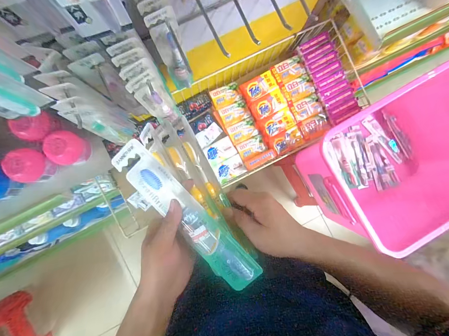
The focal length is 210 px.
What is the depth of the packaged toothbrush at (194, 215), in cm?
26.2
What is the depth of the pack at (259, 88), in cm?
69.0
